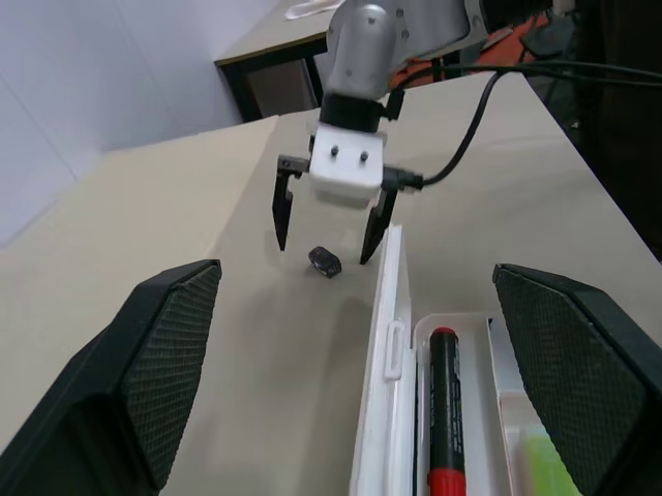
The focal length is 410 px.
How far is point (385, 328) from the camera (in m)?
0.160
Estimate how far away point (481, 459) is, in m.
0.223
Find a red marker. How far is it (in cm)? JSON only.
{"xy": [447, 481], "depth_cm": 19.3}
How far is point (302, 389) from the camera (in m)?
0.285
